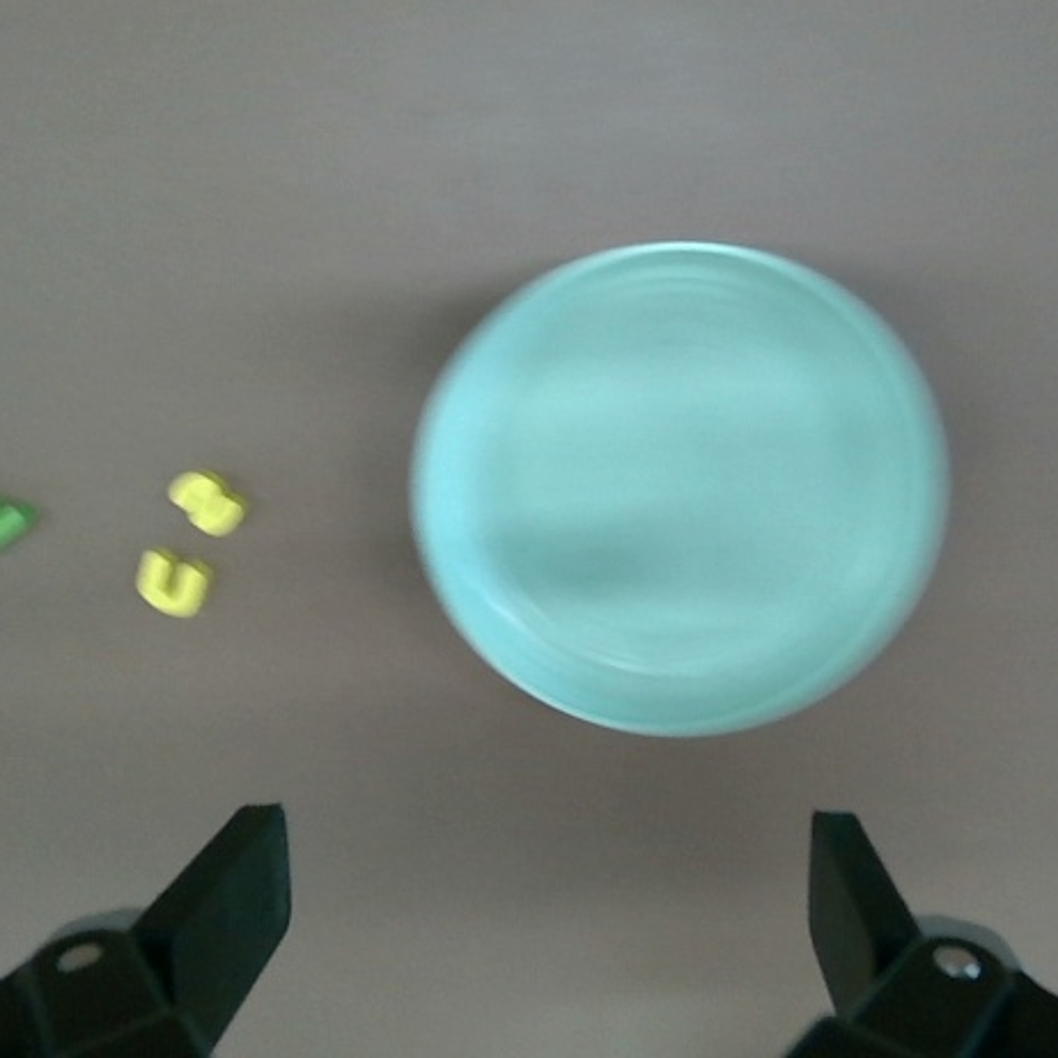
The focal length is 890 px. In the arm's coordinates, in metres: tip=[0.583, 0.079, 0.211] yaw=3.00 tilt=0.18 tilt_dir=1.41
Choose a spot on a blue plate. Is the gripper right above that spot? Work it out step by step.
Blue plate: pixel (680, 478)
Where the gripper would land: (585, 508)
Error right in the picture ≈ 0.038 m
Error up in the picture ≈ 0.011 m
Picture right, in the arm's axes = (cos(yaw), sin(yaw)) = (cos(3.00), sin(3.00)) = (-0.990, 0.141)
Picture up, in the arm's axes = (-sin(yaw), cos(yaw)) = (-0.141, -0.990)
Move = error right × picture right + error up × picture up = 0.038 × (-0.990, 0.141) + 0.011 × (-0.141, -0.990) = (-0.039, -0.006) m
New position = tip + move = (0.583, 0.079) + (-0.039, -0.006) = (0.544, 0.073) m
Length of the move = √((-0.039)² + (-0.006)²) = 0.039 m
Lined up (within 0.02 m)? 0.039 ≥ 0.02, so no
